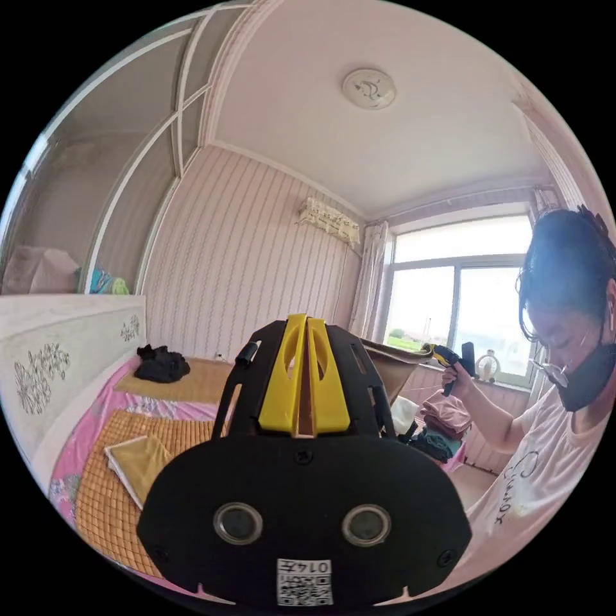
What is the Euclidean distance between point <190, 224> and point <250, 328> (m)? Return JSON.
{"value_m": 1.50}
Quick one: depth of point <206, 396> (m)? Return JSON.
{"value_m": 1.25}
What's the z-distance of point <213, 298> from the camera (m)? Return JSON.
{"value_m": 2.02}
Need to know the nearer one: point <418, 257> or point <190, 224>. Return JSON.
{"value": "point <190, 224>"}
